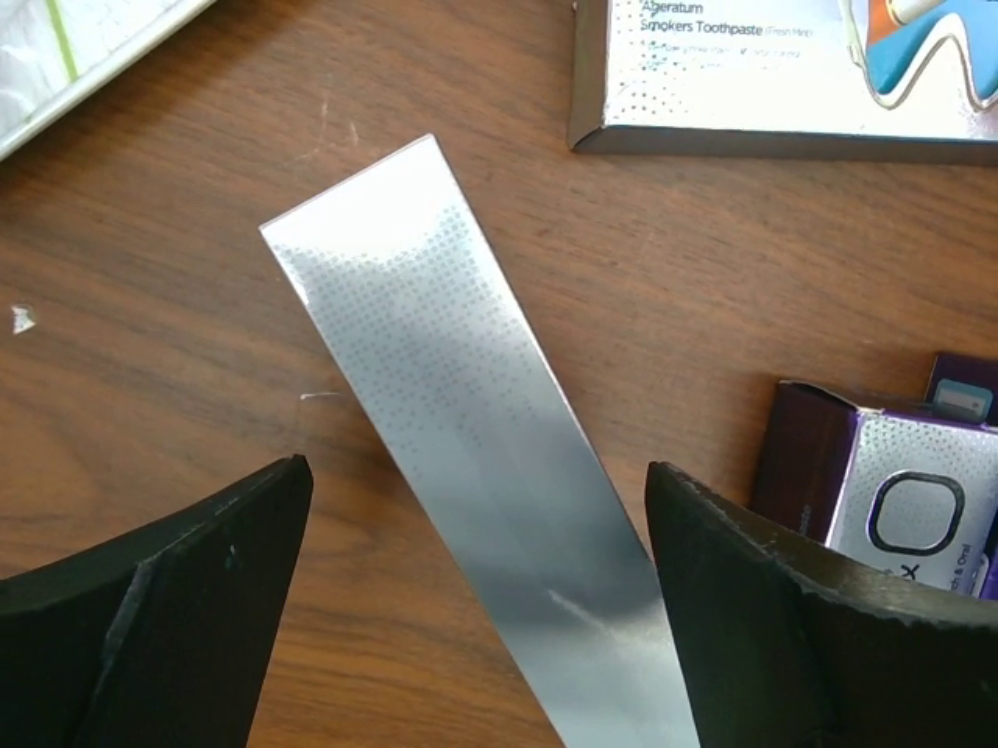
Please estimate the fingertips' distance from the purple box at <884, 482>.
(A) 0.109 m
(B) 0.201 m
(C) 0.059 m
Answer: A
